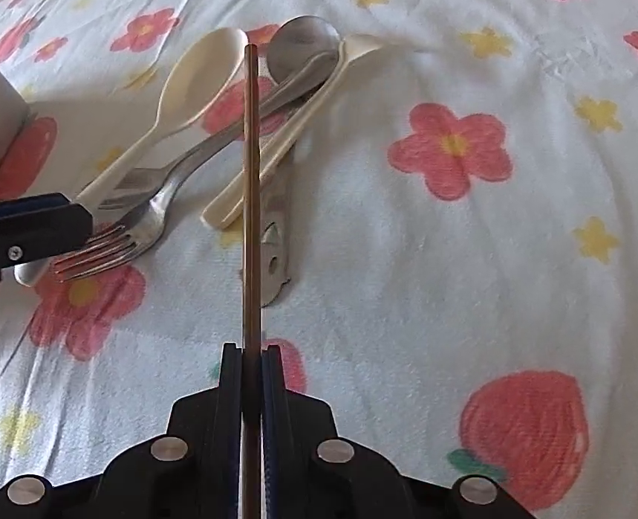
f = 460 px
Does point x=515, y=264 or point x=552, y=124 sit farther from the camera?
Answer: point x=552, y=124
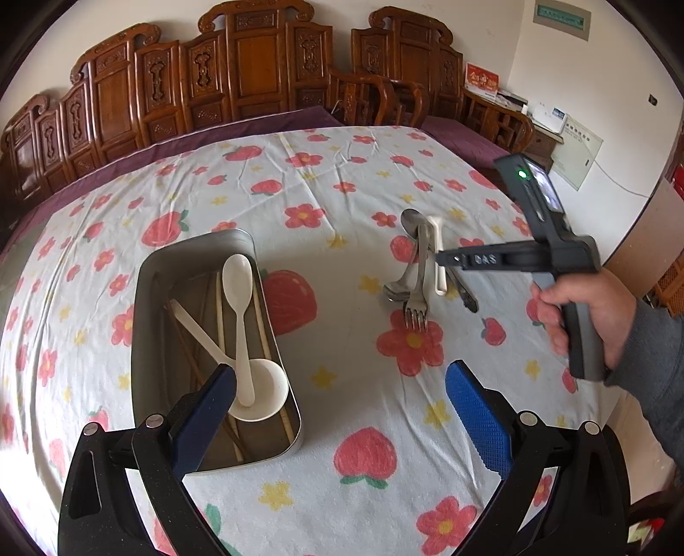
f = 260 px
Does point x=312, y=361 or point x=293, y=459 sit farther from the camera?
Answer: point x=312, y=361
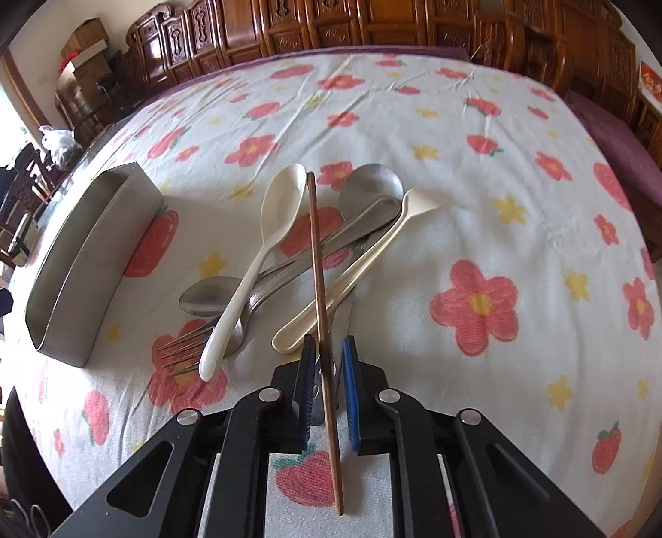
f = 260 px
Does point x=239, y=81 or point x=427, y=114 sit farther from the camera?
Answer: point x=239, y=81
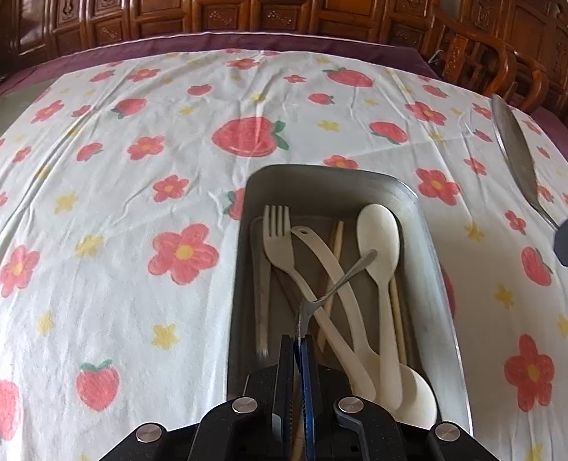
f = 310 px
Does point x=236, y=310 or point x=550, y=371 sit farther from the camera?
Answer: point x=550, y=371
